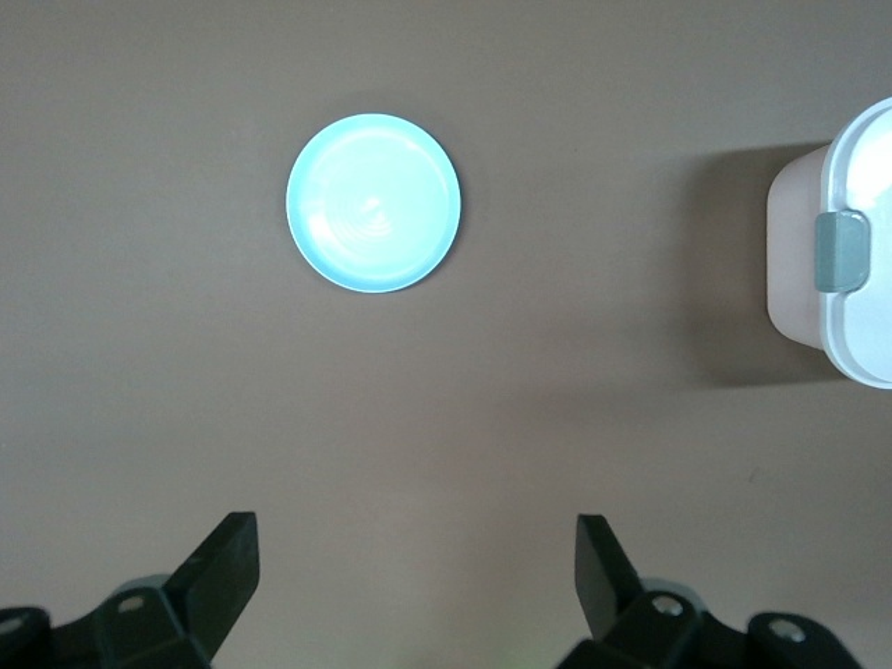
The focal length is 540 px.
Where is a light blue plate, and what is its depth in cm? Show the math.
Pixel: (374, 202)
Edge pixels: (373, 113), (373, 293)
Span in the image = 293 - 113 = 180 px
Actual span ~ 18.8 cm
Depth = focal length * actual span / span in the image = 540 * 18.8 / 180 = 56.4 cm
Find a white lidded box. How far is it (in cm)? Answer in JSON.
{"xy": [859, 266], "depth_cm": 43.2}
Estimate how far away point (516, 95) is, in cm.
56.9
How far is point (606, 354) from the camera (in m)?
0.605
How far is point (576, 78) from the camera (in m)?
0.565
